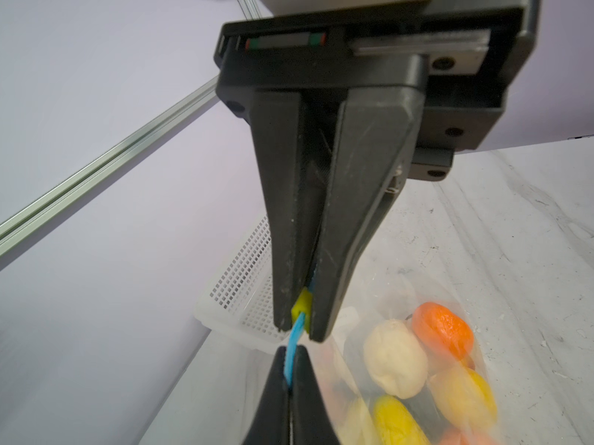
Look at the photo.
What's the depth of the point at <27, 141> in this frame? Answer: 364 millimeters
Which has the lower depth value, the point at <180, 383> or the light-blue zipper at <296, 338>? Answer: The light-blue zipper at <296, 338>
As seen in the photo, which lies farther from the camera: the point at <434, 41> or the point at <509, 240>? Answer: The point at <509, 240>
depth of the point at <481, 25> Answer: 70 millimeters
